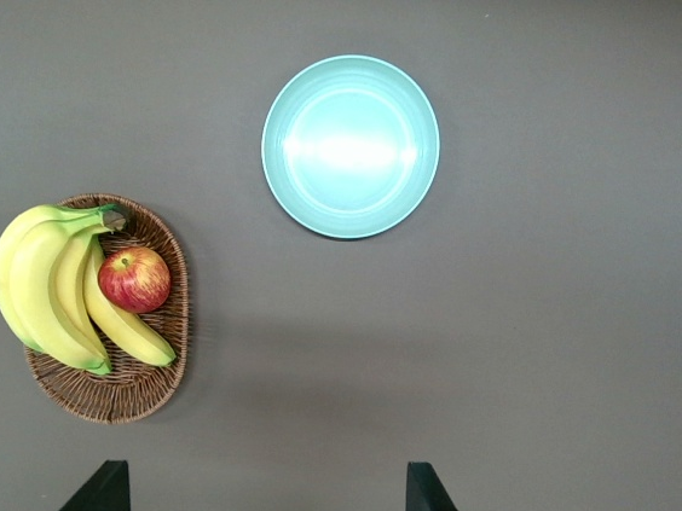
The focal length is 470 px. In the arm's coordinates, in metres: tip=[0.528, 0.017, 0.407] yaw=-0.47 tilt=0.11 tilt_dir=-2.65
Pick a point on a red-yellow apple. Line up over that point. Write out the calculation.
Red-yellow apple: pixel (134, 277)
Spot straight below the gripper: (312, 285)
Gap right in the image ≈ -0.190 m
Gap up in the image ≈ 0.023 m
Image right, in the arm's axes = (cos(yaw), sin(yaw)) = (cos(-0.47), sin(-0.47)) = (0.892, -0.453)
Image up, in the arm's axes = (-sin(yaw), cos(yaw)) = (0.453, 0.892)
Move = gap right × image right + gap up × image up = -0.190 × (0.892, -0.453) + 0.023 × (0.453, 0.892) = (-0.159, 0.107) m
Target = tip + move = (0.528, 0.017) + (-0.159, 0.107) = (0.369, 0.124) m
Length of the move = √((-0.159)² + 0.107²) = 0.192 m
Lined up to begin with (within 0.02 m)? 0.192 ≥ 0.02, so no
